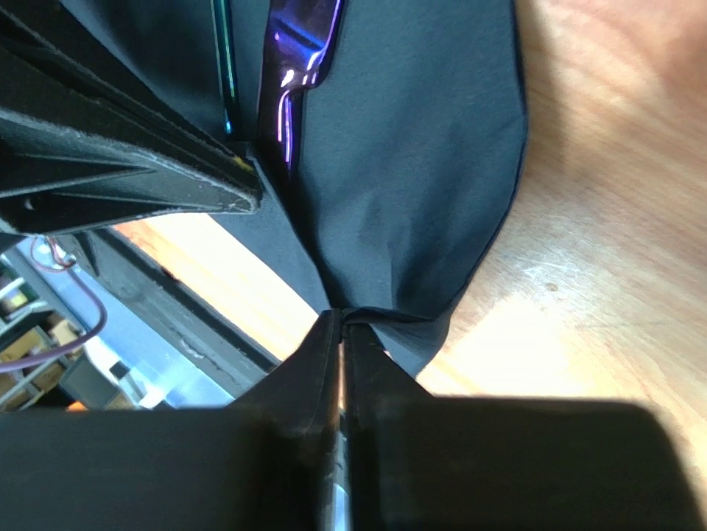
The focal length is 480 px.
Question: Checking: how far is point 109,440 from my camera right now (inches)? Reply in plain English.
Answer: In this image, the depth of point 109,440 is roughly 1.3 in.

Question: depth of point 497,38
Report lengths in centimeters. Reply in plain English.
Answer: Point 497,38 lies at roughly 9.4 cm from the camera.

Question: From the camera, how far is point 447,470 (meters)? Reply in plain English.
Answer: The estimated depth of point 447,470 from the camera is 0.031 m.

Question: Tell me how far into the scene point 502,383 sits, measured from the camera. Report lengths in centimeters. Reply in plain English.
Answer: From the viewpoint of this photo, point 502,383 is 17.5 cm away.

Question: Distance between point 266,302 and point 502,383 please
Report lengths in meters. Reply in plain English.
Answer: In the real scene, point 266,302 and point 502,383 are separated by 0.135 m, point to point.

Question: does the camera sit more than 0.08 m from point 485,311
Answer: Yes

